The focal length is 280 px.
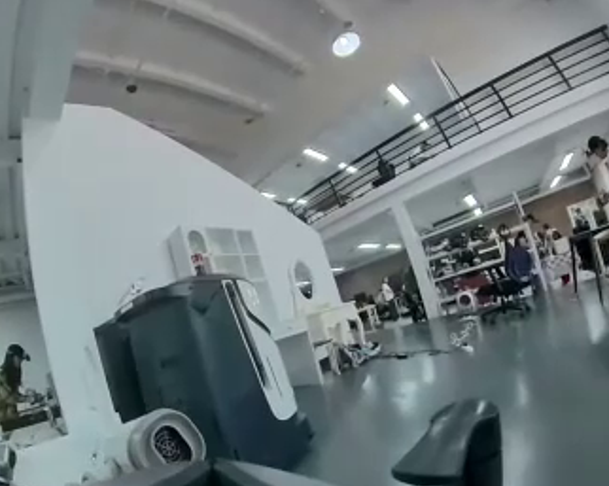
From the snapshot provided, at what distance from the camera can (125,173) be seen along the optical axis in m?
2.652

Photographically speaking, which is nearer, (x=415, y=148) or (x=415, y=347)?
(x=415, y=347)

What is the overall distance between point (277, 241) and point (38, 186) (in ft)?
10.209

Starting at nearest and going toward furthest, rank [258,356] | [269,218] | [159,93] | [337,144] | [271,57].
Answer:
1. [258,356]
2. [269,218]
3. [159,93]
4. [271,57]
5. [337,144]

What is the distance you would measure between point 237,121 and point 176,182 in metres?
5.190

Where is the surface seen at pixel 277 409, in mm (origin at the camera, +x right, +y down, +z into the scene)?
(-99, 790, 1226)

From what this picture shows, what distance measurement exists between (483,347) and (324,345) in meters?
1.676

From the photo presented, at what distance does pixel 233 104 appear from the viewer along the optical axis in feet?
23.248

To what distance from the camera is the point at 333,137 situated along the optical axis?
28.736ft

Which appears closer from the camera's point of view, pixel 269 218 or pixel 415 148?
pixel 269 218

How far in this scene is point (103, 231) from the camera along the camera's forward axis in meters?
2.145

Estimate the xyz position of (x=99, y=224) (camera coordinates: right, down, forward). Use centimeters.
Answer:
(-176.1, -26.0, 214.5)

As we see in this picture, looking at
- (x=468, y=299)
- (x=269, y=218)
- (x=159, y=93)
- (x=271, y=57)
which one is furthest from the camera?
(x=271, y=57)

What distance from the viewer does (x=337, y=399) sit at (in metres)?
2.127

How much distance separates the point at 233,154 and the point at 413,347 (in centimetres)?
733.1

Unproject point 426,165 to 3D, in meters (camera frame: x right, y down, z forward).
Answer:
(2.405, -1.560, 5.897)

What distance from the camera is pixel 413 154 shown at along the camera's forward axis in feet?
22.919

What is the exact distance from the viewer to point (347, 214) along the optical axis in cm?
698.4

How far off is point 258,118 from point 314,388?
7424 mm

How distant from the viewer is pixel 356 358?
10.808 ft

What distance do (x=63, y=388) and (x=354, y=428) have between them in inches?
65.28

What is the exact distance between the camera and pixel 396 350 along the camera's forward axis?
3.542 metres

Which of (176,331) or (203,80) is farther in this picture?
(203,80)
